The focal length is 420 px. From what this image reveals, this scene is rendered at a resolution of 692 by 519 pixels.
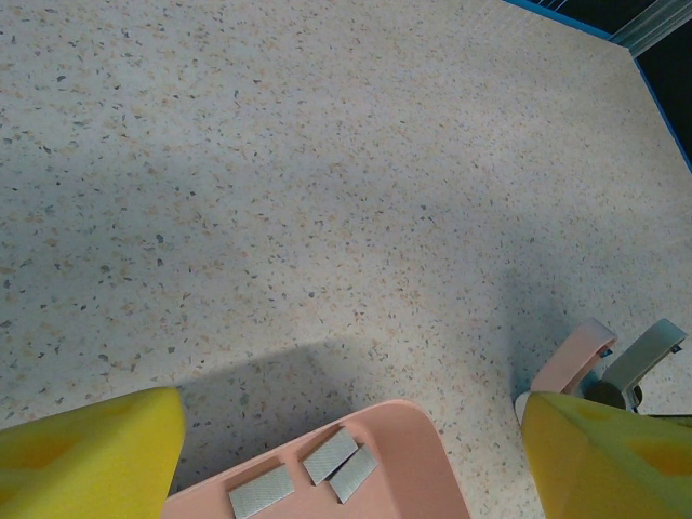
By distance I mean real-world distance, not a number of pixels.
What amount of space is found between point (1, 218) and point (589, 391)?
0.356m

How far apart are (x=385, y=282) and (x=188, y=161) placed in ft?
0.418

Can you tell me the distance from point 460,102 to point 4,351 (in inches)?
13.54

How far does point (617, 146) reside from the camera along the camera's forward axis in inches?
18.89

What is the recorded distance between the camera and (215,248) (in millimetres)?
208

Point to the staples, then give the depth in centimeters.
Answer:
(330, 455), 19.3 centimeters

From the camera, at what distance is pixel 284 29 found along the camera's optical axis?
284 mm

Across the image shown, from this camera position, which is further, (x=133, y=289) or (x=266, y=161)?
(x=266, y=161)

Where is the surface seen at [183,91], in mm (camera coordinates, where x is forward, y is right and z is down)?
(230, -89, -92)

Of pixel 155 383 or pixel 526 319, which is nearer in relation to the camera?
pixel 155 383

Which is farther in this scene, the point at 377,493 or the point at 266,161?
the point at 266,161

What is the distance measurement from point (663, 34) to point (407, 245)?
623 mm

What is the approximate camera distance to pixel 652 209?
46.7 centimetres

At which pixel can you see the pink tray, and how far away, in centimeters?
(416,443), 18.8 centimeters

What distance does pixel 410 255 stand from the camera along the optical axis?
268mm

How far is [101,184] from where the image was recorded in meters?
0.192

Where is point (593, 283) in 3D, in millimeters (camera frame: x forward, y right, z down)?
(357, 211, 21)

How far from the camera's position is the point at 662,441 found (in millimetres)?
68

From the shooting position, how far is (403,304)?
0.252m
